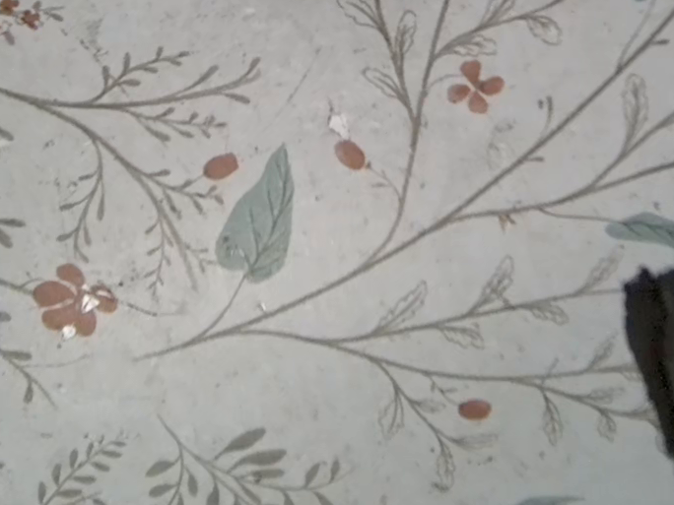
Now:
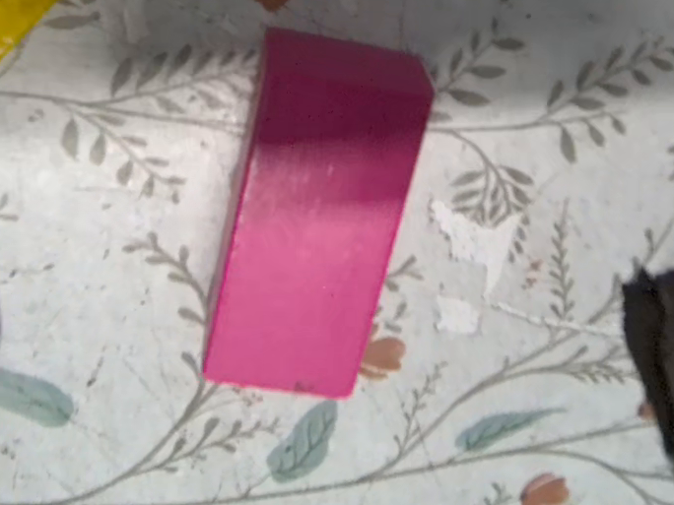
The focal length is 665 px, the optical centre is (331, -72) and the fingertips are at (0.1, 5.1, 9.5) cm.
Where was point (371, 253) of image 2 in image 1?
out of view
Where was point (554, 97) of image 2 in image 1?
[42, 494]
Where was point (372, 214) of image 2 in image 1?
out of view
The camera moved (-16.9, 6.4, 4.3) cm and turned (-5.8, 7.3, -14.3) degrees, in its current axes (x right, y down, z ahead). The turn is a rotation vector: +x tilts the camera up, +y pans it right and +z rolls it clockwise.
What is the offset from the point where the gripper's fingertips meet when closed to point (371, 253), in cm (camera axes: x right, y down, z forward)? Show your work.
Same point in image 1: out of view, so can't triangulate
Depth by eye ≈ 11.7 cm
Right of the camera ≈ 0.7 cm
Down from the camera ≈ 5.3 cm
From the fingertips = (right, down, depth) - fingertips = (0.7, 5.3, 11.7) - (0.1, 5.1, 9.5) = (0.6, 0.2, 2.2) cm
Between the fingers? no
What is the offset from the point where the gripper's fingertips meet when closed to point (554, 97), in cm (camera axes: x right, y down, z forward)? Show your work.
Same point in image 1: (42, 494)
Lens distortion: small
Without the rotation = (42, 494) rotated by (5.8, -7.3, 14.3) degrees = (-166, 328)
Disparity in x = -166 - 554 = -720 px
Pixels from centre = -166 - 331 = -497 px
Depth = (focal length × move right - pixels from centre × move ahead) / disparity = (665 × (-16.9) - (-497) × 4.3) / (-720) = (-11238.5 - (-2137.1)) / (-720) = -9101.4 / (-720) = 12.6 cm
Right of the camera ≈ 4.2 cm
Down from the camera ≈ 3.0 cm
From the fingertips = (right, down, depth) - fingertips = (4.2, 3.0, 12.6) - (0.1, 5.1, 9.5) = (4.1, -2.1, 3.1) cm
Between the fingers? no
